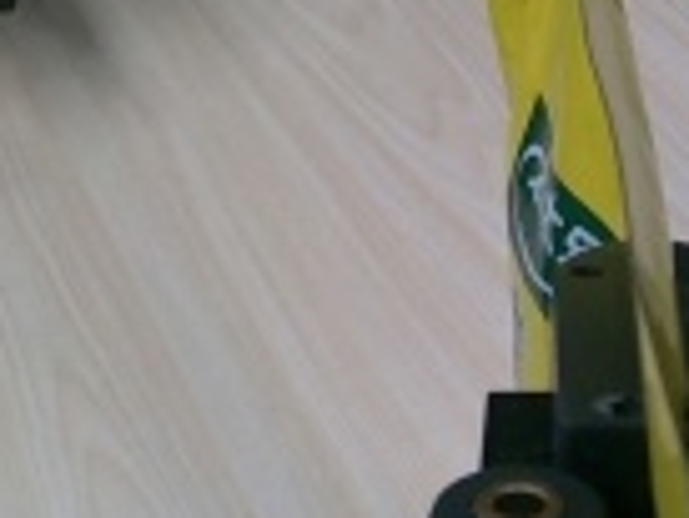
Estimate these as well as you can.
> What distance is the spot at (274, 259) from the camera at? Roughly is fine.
It's roughly 43cm from the lens.
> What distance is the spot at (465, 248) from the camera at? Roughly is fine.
It's roughly 41cm from the lens.
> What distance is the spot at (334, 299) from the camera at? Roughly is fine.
It's roughly 41cm from the lens.
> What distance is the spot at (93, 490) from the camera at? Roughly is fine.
It's roughly 38cm from the lens.
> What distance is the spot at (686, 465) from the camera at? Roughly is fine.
It's roughly 8cm from the lens.
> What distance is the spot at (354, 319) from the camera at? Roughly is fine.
It's roughly 40cm from the lens.
